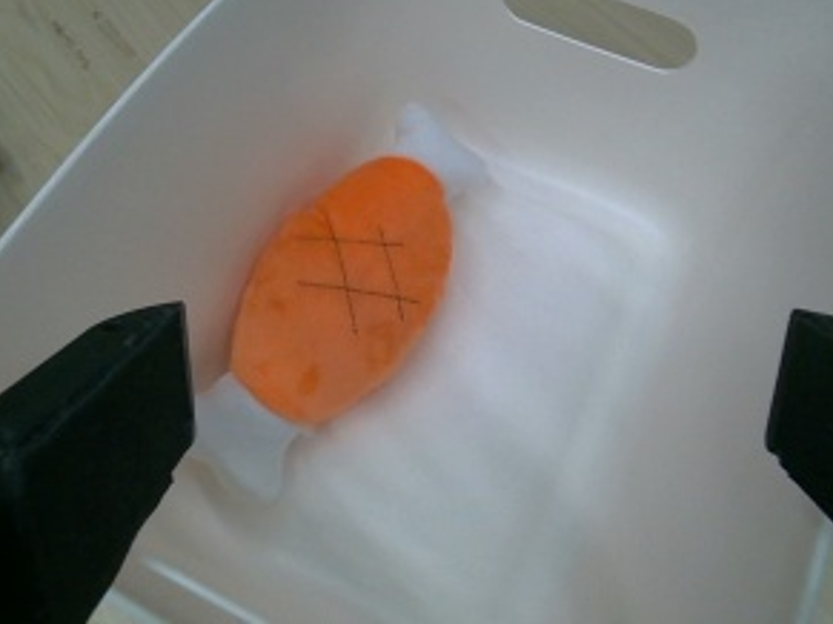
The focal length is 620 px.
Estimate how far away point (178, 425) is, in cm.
8.2
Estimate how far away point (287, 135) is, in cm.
24.5
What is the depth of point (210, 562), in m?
0.247
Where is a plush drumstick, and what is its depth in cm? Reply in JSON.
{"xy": [344, 287], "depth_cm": 25.0}
